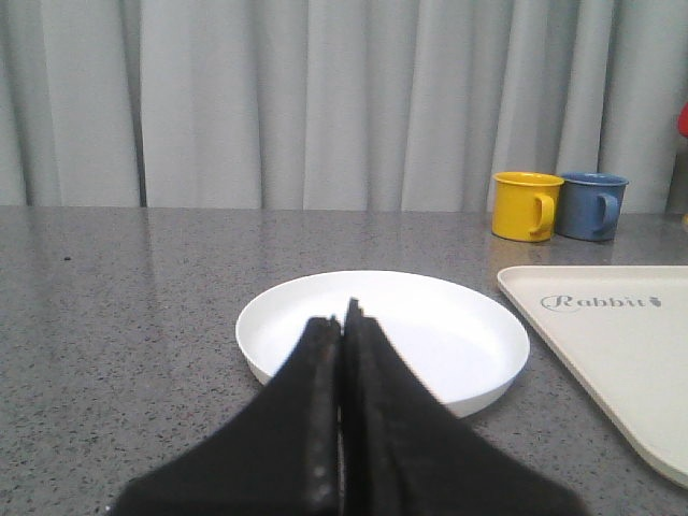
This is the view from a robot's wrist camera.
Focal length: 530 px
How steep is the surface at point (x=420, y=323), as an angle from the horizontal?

8°

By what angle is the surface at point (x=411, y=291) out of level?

35°

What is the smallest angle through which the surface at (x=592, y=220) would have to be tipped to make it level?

82°

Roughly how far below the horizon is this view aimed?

19°

